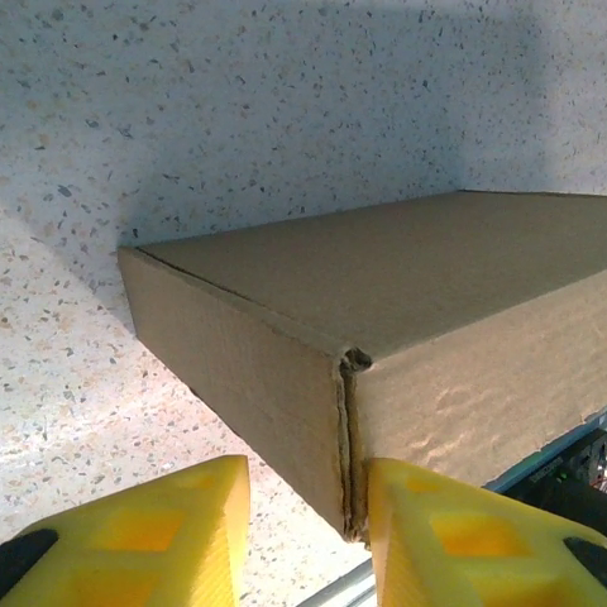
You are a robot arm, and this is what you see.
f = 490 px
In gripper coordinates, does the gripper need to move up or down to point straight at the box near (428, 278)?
Go up.
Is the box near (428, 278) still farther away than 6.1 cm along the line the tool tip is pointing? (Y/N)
N
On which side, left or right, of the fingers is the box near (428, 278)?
That's right.
